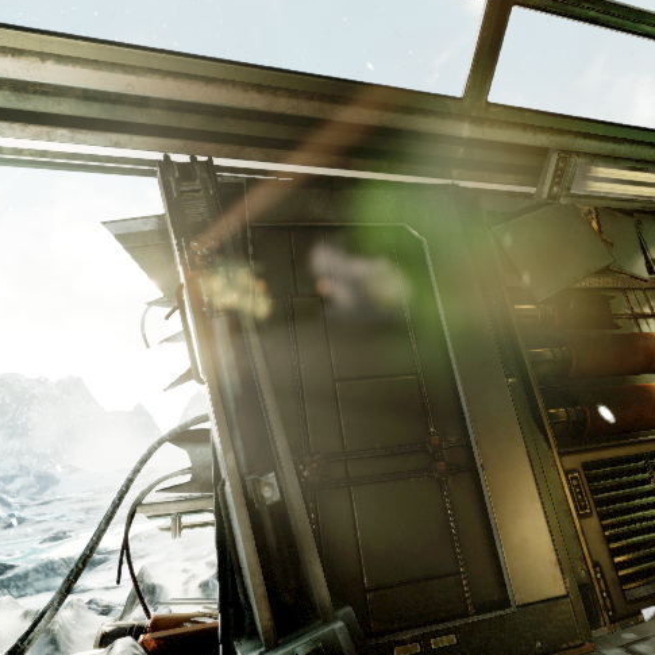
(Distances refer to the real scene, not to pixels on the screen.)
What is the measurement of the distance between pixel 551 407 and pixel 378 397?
49.7 inches

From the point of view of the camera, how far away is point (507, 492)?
98.7 inches

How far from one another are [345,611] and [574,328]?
8.24ft

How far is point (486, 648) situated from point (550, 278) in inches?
87.9

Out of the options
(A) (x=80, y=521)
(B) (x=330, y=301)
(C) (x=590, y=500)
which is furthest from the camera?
(A) (x=80, y=521)

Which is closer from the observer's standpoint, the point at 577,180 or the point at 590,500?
the point at 590,500

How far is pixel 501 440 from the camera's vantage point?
2.59 meters

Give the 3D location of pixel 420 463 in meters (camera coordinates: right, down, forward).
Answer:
(0.48, 0.71, 2.44)

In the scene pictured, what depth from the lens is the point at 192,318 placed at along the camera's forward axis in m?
2.05

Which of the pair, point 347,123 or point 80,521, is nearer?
point 347,123

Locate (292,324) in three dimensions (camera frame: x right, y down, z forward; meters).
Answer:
(-0.21, -0.03, 2.45)

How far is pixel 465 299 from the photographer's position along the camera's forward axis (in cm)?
280

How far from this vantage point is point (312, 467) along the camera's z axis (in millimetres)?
2221

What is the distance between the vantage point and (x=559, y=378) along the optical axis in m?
3.16

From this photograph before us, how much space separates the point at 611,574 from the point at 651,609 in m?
0.29

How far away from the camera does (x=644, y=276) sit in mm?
3629

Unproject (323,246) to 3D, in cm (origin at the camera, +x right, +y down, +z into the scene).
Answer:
(-3, -51, 266)

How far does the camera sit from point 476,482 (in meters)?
2.50

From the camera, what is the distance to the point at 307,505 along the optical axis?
6.76 feet

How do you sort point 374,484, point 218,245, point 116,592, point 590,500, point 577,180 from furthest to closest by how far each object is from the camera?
point 116,592, point 577,180, point 590,500, point 374,484, point 218,245

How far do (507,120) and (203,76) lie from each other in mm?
2130

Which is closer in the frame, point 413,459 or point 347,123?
point 413,459

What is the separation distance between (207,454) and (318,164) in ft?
6.26
